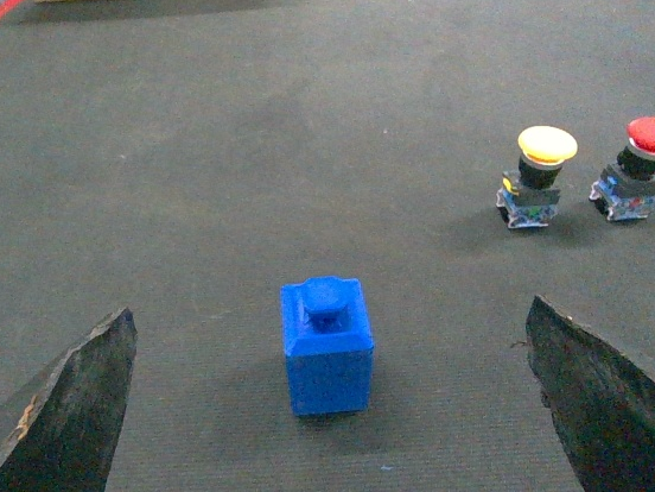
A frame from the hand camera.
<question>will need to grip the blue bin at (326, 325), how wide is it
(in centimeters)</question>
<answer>Close to 4.3 centimeters.</answer>
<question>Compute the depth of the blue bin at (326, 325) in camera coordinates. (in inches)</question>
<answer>Depth: 9.5 inches.</answer>
